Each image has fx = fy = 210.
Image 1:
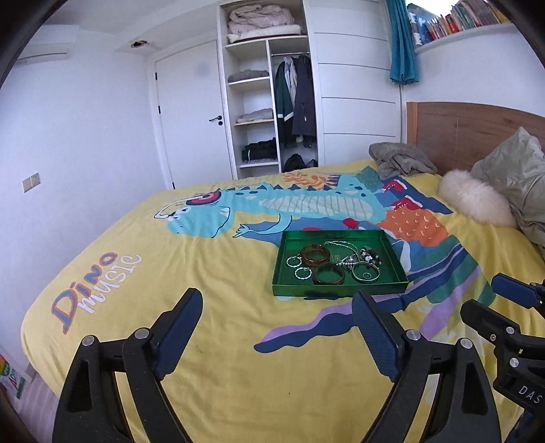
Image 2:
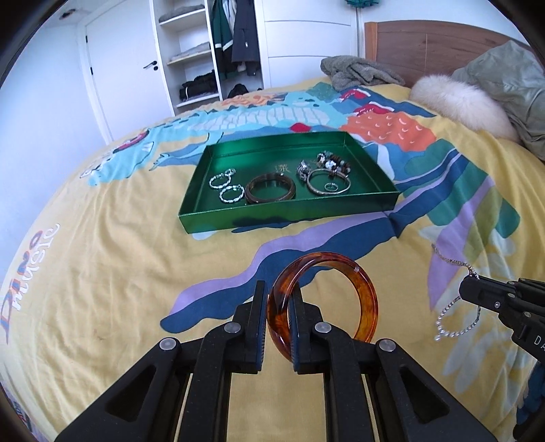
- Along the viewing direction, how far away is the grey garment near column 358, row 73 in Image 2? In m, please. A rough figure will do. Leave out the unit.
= 0.60
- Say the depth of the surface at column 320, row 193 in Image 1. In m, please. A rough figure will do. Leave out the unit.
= 0.90
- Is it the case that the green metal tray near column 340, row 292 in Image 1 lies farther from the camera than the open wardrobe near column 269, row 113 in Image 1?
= no
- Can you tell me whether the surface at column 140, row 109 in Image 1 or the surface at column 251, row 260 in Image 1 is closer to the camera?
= surface at column 251, row 260 in Image 1
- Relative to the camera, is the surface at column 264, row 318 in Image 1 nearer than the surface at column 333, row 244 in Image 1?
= yes
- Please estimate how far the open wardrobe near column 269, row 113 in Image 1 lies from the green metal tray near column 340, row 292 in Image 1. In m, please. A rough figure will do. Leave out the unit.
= 1.68
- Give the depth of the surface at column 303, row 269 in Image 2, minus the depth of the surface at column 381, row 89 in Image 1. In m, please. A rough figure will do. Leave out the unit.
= -1.12
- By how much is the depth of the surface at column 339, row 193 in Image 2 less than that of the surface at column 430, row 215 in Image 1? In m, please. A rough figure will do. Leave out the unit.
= 0.24
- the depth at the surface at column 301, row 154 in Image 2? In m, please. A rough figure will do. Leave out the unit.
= 0.39
